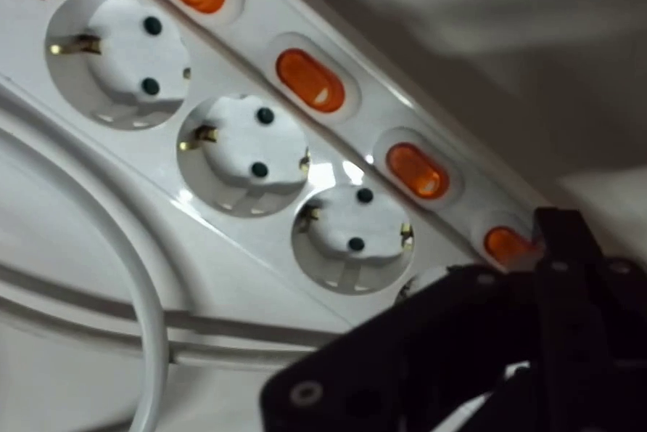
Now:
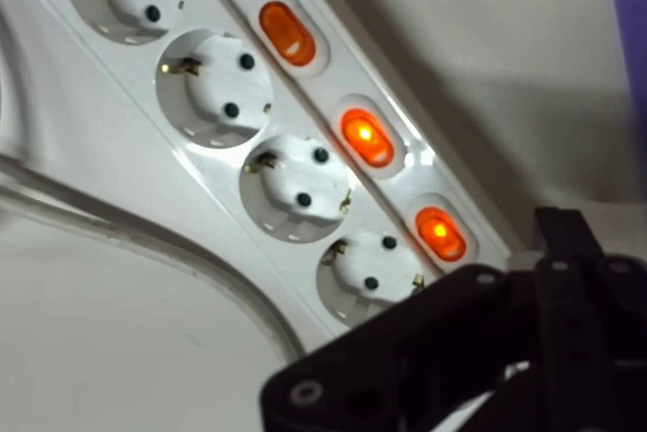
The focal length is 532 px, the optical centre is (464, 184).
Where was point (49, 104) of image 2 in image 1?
[208, 277]
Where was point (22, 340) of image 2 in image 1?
out of view
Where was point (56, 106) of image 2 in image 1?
[215, 276]
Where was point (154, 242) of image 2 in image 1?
hidden
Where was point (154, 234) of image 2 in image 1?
hidden
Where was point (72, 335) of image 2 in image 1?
out of view
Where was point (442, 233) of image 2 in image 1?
out of view
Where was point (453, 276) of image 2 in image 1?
on the gripper
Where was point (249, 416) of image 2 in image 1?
on the gripper
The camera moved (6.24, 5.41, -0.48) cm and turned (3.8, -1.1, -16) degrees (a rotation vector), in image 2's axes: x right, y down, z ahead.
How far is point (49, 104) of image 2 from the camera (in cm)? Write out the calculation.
Match in image 1: (208, 277)
Lens distortion: small
Corrected for the turn = (208, 277) rotated by (-3.8, 1.1, 16) degrees = (198, 239)
Shift in x = 198 − 49 = 149 px
Pixels from centre = 198 − 464 = -266 px
Depth = (focal length × move right − pixels from centre × move ahead) ÷ shift = (532 × 6.24 − (-266) × (-0.48)) ÷ 149 = (3319.68 − 127.68) ÷ 149 = 3192 ÷ 149 = 21.4 cm
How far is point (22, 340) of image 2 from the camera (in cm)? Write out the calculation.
Match in image 1: out of view, so can't triangulate
Depth ≈ 24.5 cm
